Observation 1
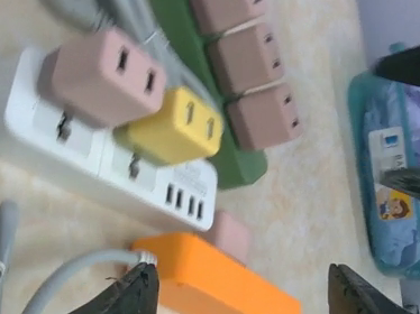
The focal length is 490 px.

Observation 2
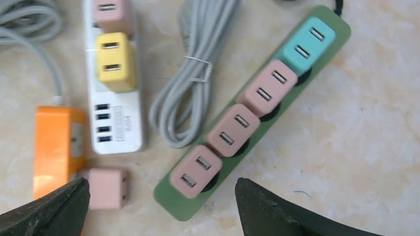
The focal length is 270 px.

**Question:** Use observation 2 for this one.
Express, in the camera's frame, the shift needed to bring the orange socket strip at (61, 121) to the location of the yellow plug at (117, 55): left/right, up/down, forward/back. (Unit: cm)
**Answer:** Right: 5.6 centimetres; up: 5.1 centimetres; back: 2.9 centimetres.

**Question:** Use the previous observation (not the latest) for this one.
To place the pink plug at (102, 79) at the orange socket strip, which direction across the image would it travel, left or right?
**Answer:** Right.

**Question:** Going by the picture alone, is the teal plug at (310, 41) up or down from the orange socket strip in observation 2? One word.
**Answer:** Up.

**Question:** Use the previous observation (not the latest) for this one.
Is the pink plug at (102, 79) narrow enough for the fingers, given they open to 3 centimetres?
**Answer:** No.

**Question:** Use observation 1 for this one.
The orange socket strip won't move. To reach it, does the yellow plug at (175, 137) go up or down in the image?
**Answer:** Down.

